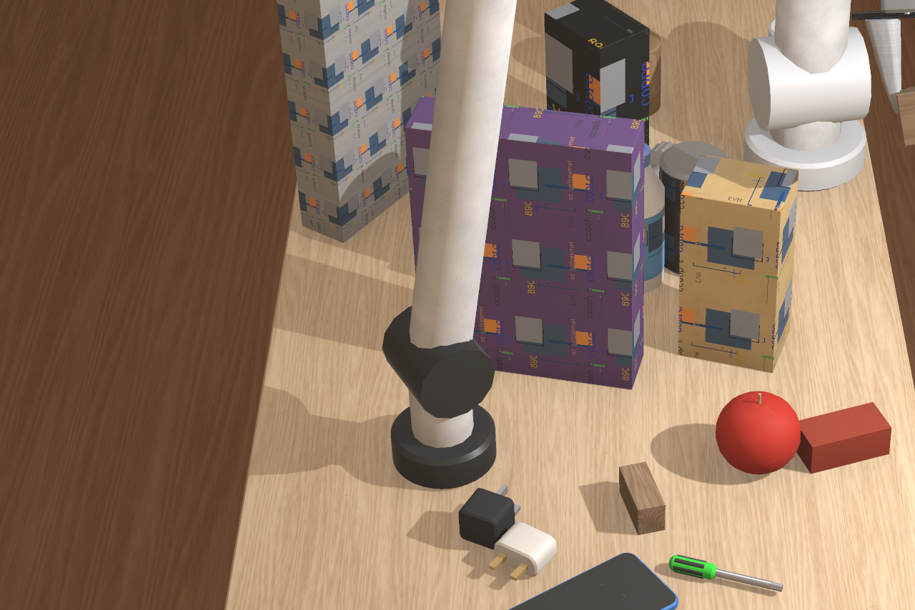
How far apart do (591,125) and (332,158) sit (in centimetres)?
36.1

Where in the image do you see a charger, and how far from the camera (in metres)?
(524, 551), 1.870 metres

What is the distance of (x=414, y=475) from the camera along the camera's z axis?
77.45 inches

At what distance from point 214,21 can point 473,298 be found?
7.812ft

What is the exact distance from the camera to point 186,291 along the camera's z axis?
3.499m

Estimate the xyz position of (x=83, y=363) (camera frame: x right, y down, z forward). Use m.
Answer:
(-0.565, 0.088, 3.370)

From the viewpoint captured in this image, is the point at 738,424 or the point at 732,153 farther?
the point at 732,153

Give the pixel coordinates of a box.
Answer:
(556,243)

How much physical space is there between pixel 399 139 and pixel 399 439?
42.7cm

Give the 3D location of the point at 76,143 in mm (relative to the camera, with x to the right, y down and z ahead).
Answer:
(-658, -280, 3852)

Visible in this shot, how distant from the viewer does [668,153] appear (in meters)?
2.155

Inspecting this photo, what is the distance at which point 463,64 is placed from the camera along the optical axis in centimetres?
175.0

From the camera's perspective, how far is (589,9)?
2306 mm

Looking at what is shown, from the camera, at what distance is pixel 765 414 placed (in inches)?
75.93

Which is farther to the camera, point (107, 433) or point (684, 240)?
point (107, 433)

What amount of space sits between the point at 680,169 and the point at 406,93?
312 mm

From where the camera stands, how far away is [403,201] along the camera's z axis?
2.325 metres

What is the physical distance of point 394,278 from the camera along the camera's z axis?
2.221 m

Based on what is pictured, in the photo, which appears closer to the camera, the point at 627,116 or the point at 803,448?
the point at 803,448
